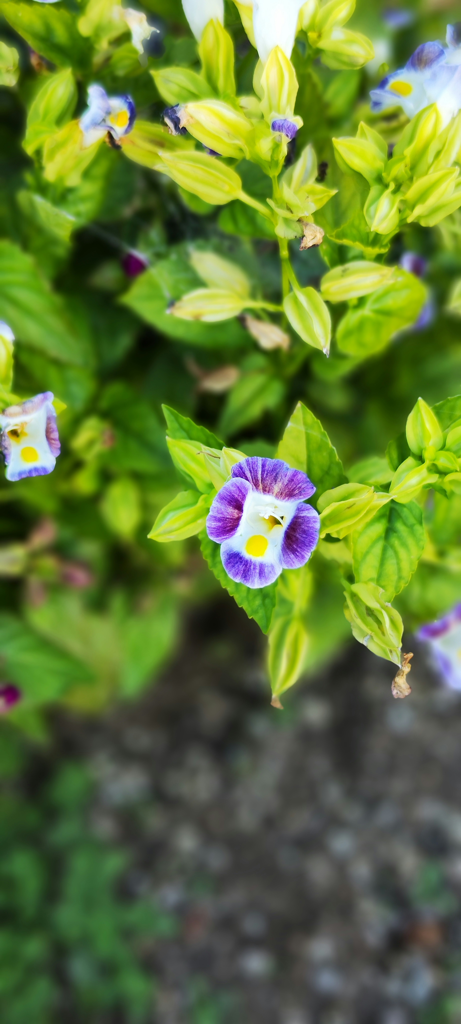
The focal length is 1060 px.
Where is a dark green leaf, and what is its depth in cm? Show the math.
Position in the image: (310, 451)
Edges: (292, 416), (330, 488)
Span in pixels = √((330 - 292)² + (488 - 416)²) = 81 px
Actual span ≈ 1.9 cm
Distance from the camera = focal length × actual span / span in pixels = 1060 × 1.9 / 81 = 24.9 cm
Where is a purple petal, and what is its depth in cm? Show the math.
Position in the image: (275, 478)
Edges: (235, 465), (313, 491)
Span in pixels = √((313 - 235)² + (491 - 465)²) = 82 px
Actual span ≈ 1.8 cm
Distance from the camera = focal length × actual span / span in pixels = 1060 × 1.8 / 82 = 23.3 cm
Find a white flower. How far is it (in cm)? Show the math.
Position in the image: (107, 116)
Edges: (83, 133), (130, 97)
Span in pixels = √((130 - 83)² + (133 - 97)²) = 59 px
Actual span ≈ 1.4 cm
Distance from the camera = focal length × actual span / span in pixels = 1060 × 1.4 / 59 = 25.2 cm
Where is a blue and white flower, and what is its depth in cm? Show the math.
Position in the image: (263, 521)
Edges: (254, 589), (273, 459)
Span in pixels = √((273 - 254)² + (589 - 459)²) = 131 px
Actual span ≈ 2.8 cm
Distance from the camera = focal length × actual span / span in pixels = 1060 × 2.8 / 131 = 22.7 cm
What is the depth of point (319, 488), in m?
0.248
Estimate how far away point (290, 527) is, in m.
0.233
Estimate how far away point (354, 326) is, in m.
0.276
